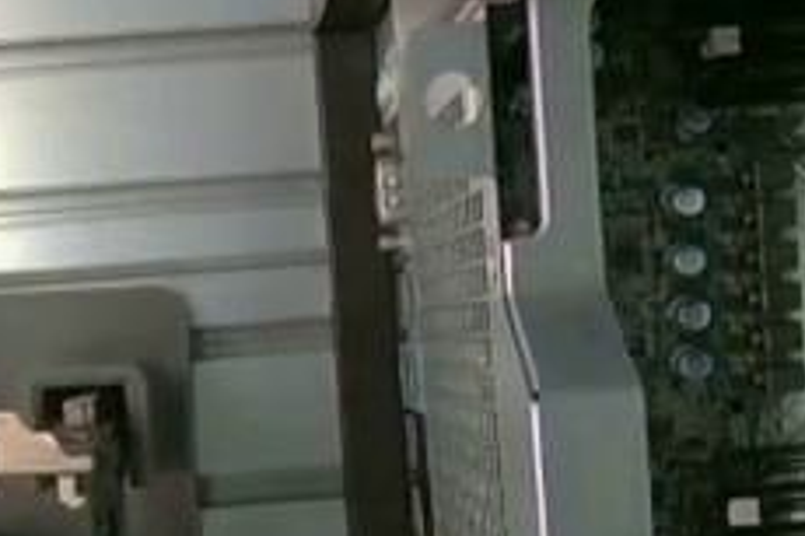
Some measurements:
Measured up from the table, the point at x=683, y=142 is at 1.9 centimetres.
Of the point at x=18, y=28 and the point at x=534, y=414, the point at x=534, y=414 is higher.
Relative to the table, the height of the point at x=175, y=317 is 0.0 centimetres.
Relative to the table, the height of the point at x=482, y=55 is 15.3 centimetres.
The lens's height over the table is 37.0 centimetres.
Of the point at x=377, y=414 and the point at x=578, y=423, the point at x=578, y=423 is higher.
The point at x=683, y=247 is 2.4 centimetres above the table.
